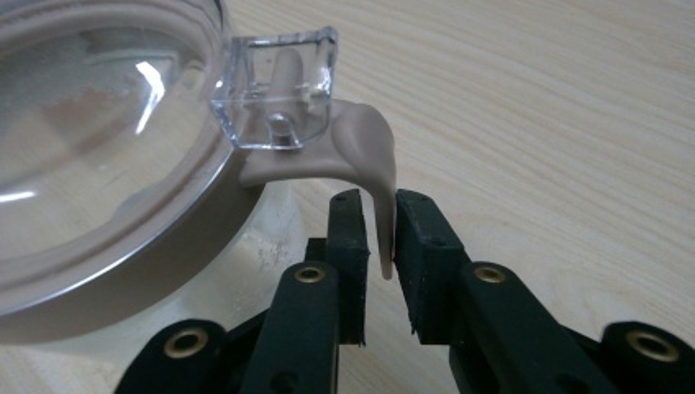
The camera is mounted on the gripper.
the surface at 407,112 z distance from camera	188 millimeters
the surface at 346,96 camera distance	195 millimeters
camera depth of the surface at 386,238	95 millimeters
